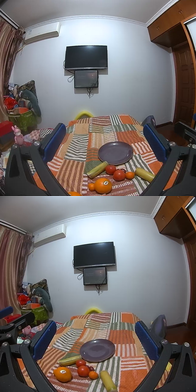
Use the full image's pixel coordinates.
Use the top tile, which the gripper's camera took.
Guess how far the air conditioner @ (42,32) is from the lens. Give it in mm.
The air conditioner @ (42,32) sits about 1231 mm away.
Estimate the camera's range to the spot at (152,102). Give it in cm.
I'd estimate 172.1 cm.
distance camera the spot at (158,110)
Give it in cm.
175.9 cm, roughly.
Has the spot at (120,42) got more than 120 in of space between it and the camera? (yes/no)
No.
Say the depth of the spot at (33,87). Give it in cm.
I'd say 141.0 cm.
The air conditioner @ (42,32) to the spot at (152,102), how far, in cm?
Estimated: 272.9 cm.
